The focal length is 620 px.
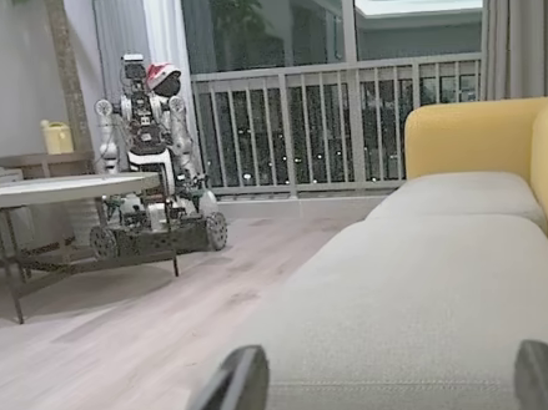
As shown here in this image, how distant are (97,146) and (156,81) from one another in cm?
59.5

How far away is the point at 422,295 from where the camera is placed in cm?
89.4

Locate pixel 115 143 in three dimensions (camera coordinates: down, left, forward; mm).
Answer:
(-290, 778, 3363)

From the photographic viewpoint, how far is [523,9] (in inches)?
142.80

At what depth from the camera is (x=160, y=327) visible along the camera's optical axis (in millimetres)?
2164

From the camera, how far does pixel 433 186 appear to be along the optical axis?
2349mm

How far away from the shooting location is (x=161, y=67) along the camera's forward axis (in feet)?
13.267

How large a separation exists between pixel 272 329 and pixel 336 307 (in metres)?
0.101

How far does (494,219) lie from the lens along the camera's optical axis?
5.100 feet

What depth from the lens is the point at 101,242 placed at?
3.313m

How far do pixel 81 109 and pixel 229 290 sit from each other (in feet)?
6.017

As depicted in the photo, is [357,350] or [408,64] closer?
[357,350]

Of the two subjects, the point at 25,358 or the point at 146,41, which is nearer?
the point at 25,358

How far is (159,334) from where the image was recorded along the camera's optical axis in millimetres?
2080

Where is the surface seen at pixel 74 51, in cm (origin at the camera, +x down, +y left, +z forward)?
(-84.0, 109.7, 388.3)

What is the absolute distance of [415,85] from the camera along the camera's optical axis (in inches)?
163.69

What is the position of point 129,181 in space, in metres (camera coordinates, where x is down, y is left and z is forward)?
(-0.082, 0.563, 2.631)

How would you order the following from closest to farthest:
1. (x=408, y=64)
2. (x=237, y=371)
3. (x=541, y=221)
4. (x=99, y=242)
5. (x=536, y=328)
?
(x=237, y=371)
(x=536, y=328)
(x=541, y=221)
(x=99, y=242)
(x=408, y=64)

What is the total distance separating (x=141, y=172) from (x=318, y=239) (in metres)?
0.962

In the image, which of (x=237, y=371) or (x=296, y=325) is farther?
(x=296, y=325)

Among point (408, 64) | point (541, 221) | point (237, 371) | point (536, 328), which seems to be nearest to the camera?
point (237, 371)

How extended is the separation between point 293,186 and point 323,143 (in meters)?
0.368

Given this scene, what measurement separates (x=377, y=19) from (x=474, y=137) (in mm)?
1651
